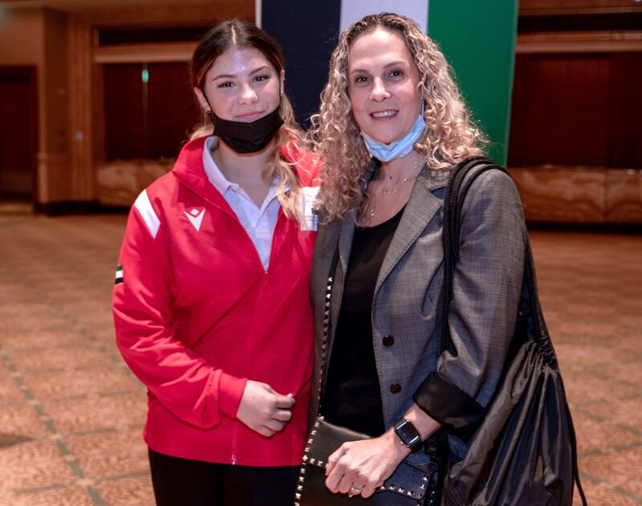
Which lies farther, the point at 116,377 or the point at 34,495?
the point at 116,377

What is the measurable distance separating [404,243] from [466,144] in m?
0.27

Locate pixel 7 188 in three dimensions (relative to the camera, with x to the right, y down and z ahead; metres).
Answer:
(-7.81, -1.61, 18.17)

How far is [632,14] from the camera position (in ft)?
39.9

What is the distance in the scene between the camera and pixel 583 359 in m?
5.30

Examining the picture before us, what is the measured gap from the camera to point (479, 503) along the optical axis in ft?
4.65

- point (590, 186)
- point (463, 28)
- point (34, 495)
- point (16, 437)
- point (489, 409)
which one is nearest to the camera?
point (489, 409)

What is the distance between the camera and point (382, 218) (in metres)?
1.70

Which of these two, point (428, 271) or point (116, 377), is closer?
point (428, 271)

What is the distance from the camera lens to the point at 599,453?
3689 millimetres

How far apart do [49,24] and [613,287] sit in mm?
12134

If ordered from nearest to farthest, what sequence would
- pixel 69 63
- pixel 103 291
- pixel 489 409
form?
pixel 489 409
pixel 103 291
pixel 69 63

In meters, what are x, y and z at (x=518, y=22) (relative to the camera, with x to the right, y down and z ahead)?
(3.47, -4.03, 12.77)

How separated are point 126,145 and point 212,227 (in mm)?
14631

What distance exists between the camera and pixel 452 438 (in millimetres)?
1541

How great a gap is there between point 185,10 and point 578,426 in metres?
12.5

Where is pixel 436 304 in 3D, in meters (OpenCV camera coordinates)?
(0.24, 0.11, 1.53)

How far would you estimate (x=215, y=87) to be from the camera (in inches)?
74.0

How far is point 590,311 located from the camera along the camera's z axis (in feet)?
22.5

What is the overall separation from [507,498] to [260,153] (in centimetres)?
106

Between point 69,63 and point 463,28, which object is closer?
point 463,28

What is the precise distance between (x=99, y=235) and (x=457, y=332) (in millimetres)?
11352

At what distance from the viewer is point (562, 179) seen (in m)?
12.8
